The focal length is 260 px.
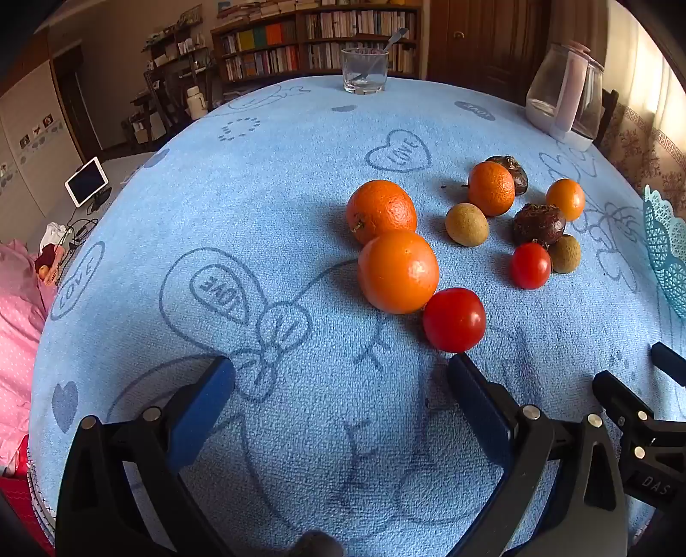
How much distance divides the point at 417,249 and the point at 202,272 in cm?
12.0

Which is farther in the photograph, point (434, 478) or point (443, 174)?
point (443, 174)

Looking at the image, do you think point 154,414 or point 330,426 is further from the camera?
point 330,426

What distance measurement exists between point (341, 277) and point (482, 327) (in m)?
0.07

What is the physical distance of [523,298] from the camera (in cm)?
12.6

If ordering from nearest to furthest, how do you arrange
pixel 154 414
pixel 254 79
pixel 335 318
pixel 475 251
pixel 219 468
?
1. pixel 154 414
2. pixel 219 468
3. pixel 335 318
4. pixel 475 251
5. pixel 254 79

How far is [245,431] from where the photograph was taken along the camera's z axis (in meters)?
0.09

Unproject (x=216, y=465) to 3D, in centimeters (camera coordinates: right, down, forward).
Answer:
(-5.2, 7.6, 8.2)

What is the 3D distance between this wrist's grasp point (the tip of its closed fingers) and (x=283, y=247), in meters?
0.07

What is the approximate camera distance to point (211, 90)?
1.61m

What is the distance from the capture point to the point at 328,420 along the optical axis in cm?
9.5

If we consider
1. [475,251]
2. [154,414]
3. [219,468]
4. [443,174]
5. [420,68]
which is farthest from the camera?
[420,68]

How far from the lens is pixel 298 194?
180mm

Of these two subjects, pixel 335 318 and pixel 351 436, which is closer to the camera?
pixel 351 436

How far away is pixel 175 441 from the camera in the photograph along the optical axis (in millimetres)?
56

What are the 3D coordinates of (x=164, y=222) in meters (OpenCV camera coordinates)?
(-0.137, -0.047, 0.169)

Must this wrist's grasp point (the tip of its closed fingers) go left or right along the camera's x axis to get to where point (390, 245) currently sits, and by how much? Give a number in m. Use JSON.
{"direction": "right", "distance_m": 0.020}

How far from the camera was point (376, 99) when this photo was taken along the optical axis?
1.017 feet

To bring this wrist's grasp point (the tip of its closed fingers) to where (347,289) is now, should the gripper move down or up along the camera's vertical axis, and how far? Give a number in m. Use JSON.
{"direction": "up", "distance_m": 0.031}

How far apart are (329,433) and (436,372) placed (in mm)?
53

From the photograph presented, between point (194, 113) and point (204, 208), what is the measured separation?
6.117 feet

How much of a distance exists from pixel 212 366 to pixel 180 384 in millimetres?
29

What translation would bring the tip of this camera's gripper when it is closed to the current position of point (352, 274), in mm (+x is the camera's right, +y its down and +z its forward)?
(6, -39, 9)

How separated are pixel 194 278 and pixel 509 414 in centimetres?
16.6

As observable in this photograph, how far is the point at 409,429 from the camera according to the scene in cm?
9.1

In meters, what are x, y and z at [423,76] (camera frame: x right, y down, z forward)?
(0.586, -1.448, 1.367)

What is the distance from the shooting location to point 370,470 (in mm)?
82
